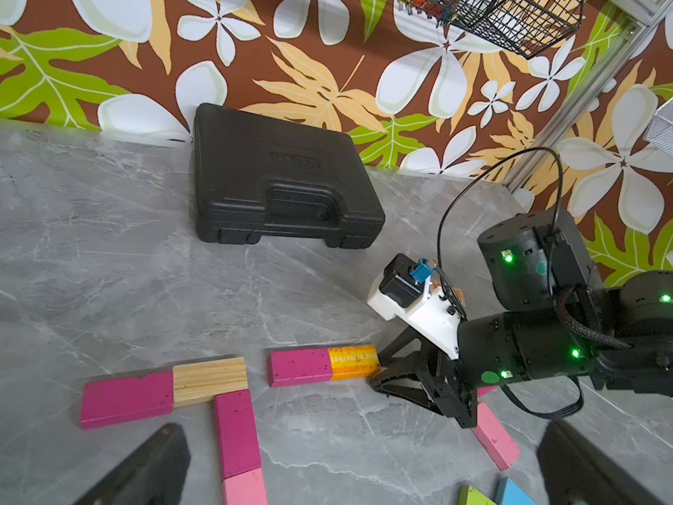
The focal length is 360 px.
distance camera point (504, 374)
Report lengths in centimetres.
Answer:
Estimated at 29.9 centimetres.
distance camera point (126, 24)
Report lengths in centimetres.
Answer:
About 42.5 centimetres.
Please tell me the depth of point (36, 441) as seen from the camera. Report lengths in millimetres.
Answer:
I'd estimate 274 millimetres.
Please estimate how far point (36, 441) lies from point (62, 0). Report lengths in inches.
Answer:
Approximately 15.7 inches.
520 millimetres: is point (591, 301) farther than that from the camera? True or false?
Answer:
False.
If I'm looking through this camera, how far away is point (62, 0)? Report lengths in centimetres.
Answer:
Point (62, 0) sits about 39.4 centimetres away.
